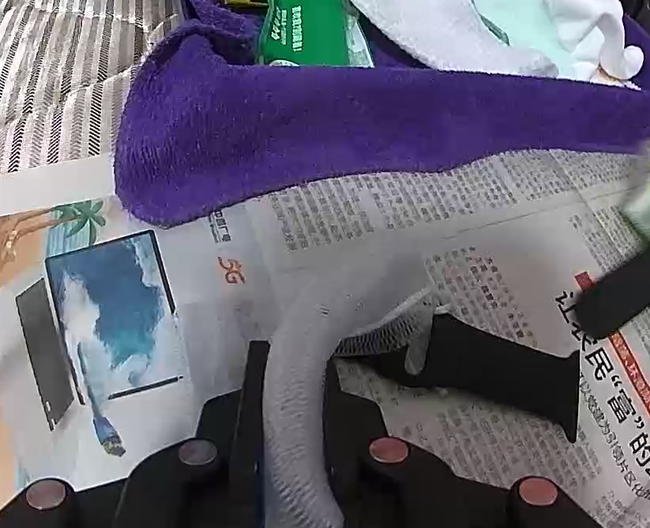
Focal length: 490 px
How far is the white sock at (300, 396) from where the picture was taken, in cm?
9.4 cm
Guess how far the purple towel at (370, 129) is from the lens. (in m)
0.161 m
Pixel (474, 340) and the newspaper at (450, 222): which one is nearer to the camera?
pixel (474, 340)
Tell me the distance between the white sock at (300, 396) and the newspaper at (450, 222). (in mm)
101 mm
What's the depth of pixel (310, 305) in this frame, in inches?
4.4 in
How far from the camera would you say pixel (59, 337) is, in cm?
11.9 cm
